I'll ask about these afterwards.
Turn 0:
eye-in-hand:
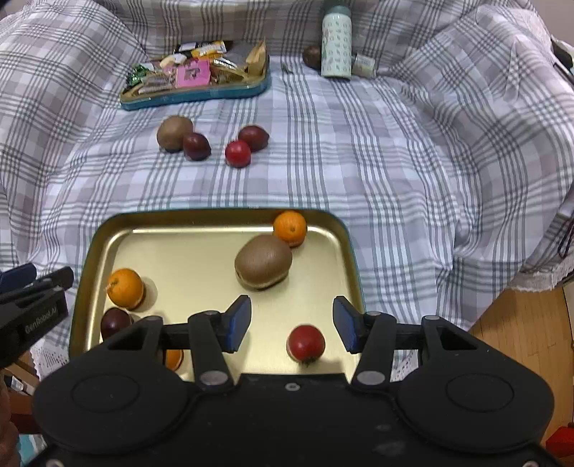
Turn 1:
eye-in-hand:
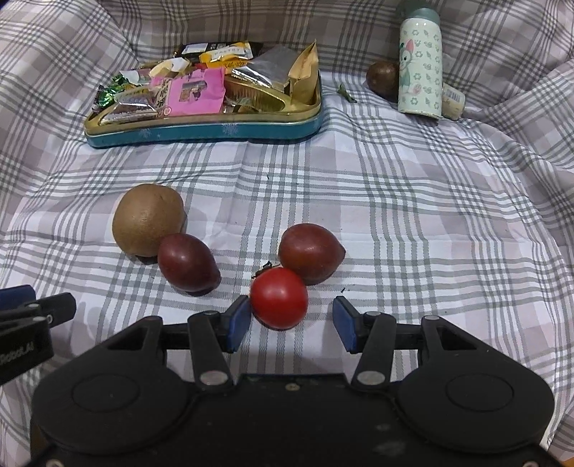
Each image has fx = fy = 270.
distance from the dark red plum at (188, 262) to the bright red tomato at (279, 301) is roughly 59 mm
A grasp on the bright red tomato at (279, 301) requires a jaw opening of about 35 mm.
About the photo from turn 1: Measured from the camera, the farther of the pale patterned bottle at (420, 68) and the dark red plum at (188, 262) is the pale patterned bottle.
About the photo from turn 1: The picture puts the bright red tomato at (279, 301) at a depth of 147 mm.
